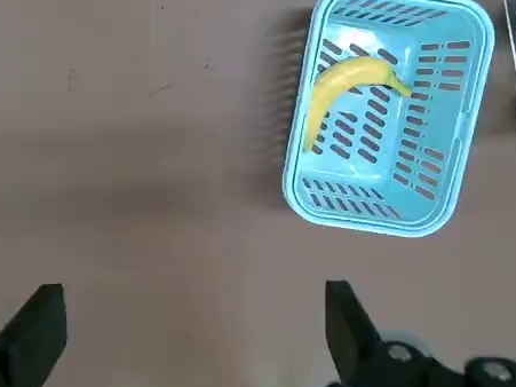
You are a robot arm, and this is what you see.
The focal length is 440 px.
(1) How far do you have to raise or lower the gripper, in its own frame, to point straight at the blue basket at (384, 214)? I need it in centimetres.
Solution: down 9.5
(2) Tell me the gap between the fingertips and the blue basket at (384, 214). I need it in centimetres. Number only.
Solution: 44.5
